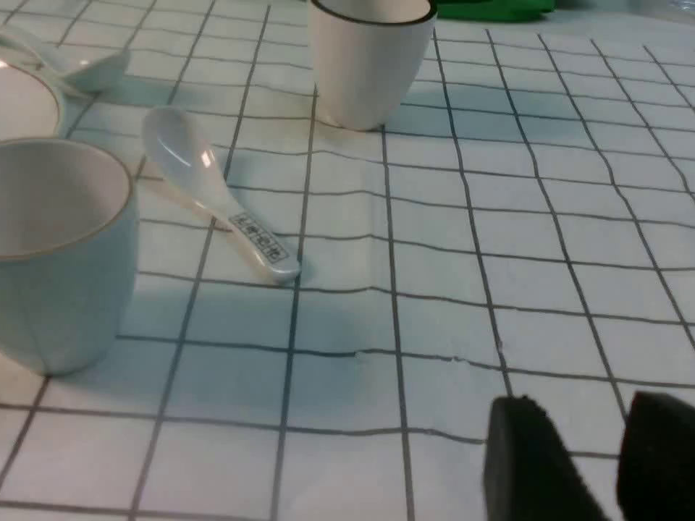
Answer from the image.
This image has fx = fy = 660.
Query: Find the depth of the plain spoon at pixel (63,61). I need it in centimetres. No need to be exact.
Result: Roughly 47 centimetres from the viewpoint.
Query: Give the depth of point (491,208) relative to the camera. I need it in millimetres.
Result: 385 millimetres, roughly.
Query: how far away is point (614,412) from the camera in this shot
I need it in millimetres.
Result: I'd estimate 282 millimetres.
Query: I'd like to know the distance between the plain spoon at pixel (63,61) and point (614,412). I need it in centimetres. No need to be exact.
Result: Straight line: 42 centimetres.
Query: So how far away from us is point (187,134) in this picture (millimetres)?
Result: About 373 millimetres from the camera.
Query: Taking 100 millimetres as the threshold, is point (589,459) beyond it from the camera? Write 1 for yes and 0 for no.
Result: 1
